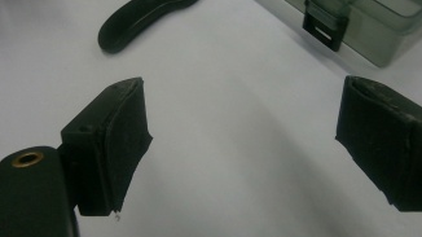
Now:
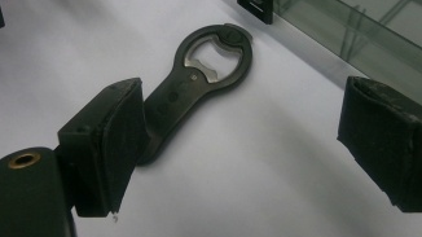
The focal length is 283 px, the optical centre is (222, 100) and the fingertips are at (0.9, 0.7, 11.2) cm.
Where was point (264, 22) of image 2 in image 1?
out of view
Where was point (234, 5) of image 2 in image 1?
out of view
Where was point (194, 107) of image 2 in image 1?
[157, 17]
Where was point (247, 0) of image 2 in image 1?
out of view
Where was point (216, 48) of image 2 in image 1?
out of view
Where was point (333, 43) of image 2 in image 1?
out of view
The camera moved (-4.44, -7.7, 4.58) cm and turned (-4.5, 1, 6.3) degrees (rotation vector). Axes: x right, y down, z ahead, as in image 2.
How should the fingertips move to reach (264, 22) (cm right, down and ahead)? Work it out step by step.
In image 1: out of view, so can't triangulate
Estimated depth ≈ 16.4 cm
Right of the camera = (x − centre x) × depth ÷ focal length = (264 − 222) × 16.4 ÷ 283 = 2.4 cm
Down from the camera = (y − centre y) × depth ÷ focal length = (22 − 100) × 16.4 ÷ 283 = -4.5 cm
From the fingertips = (right, down, depth) − fingertips = (2.4, -4.5, 16.4) − (0.9, 0.7, 11.2) = (1.5, -5.2, 5.2) cm
If I closed now, would that point be between the fingertips? no
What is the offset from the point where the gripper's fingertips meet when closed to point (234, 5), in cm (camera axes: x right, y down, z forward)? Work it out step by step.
In image 1: out of view, so can't triangulate
Estimated depth ≈ 18.3 cm
Right of the camera = (x − centre x) × depth ÷ focal length = (234 − 222) × 18.3 ÷ 283 = 0.8 cm
Down from the camera = (y − centre y) × depth ÷ focal length = (5 − 100) × 18.3 ÷ 283 = -6.1 cm
From the fingertips = (right, down, depth) − fingertips = (0.8, -6.1, 18.3) − (0.9, 0.7, 11.2) = (-0.1, -6.8, 7.1) cm
If I closed now, would that point be between the fingertips? no
